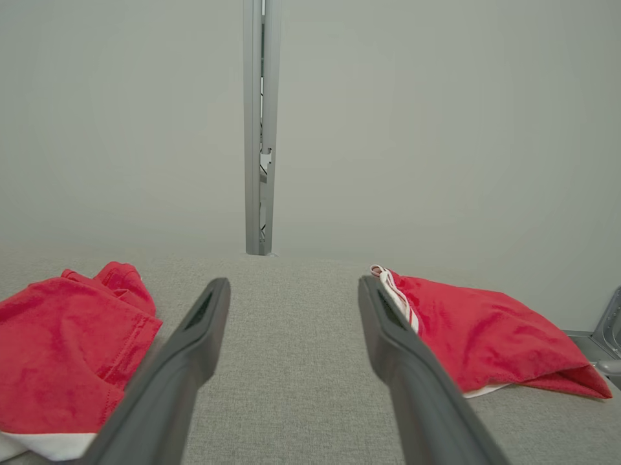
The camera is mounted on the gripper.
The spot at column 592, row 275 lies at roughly 88.2 cm from the camera.
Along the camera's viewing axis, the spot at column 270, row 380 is 25.9 cm out.
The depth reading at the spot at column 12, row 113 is 69.6 cm.
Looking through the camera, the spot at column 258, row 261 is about 50.2 cm away.
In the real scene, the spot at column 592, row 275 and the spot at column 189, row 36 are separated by 116.4 cm, point to point.
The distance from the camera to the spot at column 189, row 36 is 67.2 cm.
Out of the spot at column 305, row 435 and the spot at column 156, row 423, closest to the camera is the spot at column 156, row 423.
